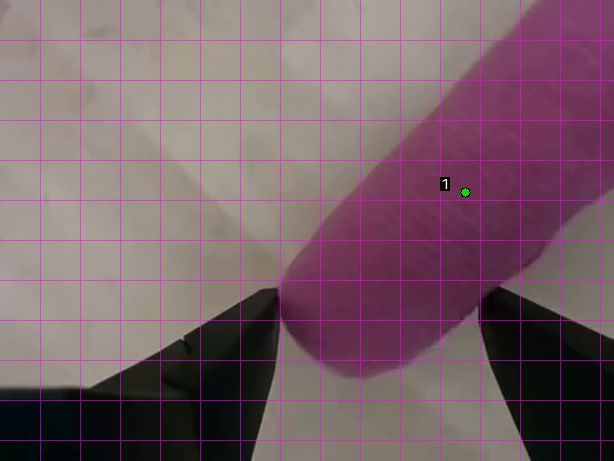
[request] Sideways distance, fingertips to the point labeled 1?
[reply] It's 1.6 cm to the right.
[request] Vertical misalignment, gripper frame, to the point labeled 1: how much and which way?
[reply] Approximately 3.3 cm up.
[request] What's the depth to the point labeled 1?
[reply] 8.8 cm, roughly.
